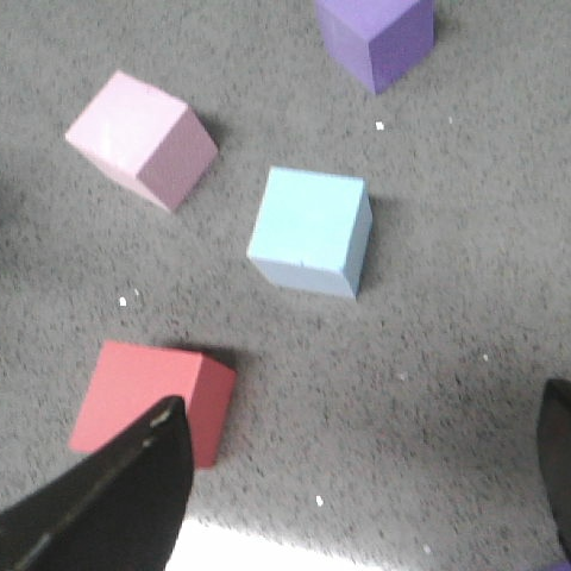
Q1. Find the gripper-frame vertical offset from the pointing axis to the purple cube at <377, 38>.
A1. Move the gripper 7.9 centimetres up.

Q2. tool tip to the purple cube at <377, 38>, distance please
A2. The gap is 32.9 centimetres.

